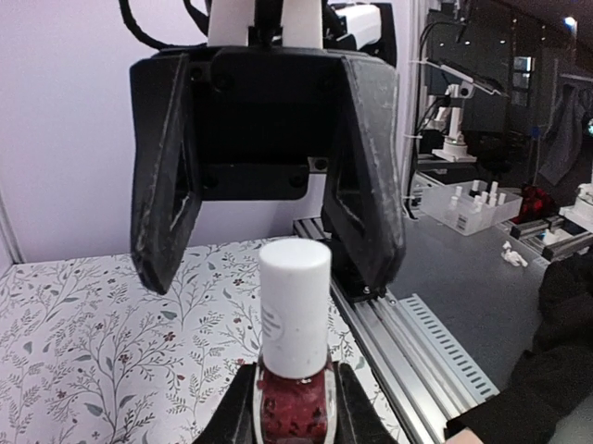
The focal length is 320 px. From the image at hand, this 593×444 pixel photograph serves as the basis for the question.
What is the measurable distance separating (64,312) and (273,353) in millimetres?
550

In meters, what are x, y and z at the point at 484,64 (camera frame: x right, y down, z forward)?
(2.544, -2.052, 3.351)

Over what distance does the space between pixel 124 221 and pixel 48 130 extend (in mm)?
272

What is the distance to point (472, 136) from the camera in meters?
3.764

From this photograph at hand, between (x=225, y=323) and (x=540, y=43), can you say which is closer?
(x=225, y=323)

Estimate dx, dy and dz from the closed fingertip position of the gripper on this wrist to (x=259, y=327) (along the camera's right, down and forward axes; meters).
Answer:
(-0.049, 0.107, 0.342)

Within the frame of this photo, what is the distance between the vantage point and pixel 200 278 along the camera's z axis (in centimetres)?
54.3

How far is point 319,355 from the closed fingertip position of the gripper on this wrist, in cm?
3.3

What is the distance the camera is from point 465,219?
662mm

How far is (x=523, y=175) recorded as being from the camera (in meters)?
2.922

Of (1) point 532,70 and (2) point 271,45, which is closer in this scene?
(2) point 271,45

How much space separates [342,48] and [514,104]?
4.830 meters

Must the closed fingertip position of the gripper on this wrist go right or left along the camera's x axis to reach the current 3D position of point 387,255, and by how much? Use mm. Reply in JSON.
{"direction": "right", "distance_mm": 22}

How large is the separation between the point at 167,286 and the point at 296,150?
0.287 ft

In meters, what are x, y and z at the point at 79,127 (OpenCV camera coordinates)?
(-0.447, -0.189, 0.538)

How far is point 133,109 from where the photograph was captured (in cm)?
8.3

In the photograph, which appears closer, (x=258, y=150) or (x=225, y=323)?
(x=258, y=150)

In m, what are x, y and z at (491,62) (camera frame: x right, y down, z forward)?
(2.672, -2.099, 3.334)

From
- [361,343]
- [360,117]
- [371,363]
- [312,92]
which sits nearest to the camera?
[360,117]

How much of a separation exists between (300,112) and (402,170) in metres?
0.689

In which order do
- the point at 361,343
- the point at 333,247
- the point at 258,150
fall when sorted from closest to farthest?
1. the point at 258,150
2. the point at 361,343
3. the point at 333,247

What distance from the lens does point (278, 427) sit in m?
0.064

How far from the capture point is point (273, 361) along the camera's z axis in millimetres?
68

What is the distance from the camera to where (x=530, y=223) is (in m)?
0.675

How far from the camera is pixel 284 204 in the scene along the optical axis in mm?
719

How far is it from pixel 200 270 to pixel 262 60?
0.514 meters

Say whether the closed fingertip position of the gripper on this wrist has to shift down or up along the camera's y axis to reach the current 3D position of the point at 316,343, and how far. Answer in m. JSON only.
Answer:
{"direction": "up", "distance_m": 0.024}
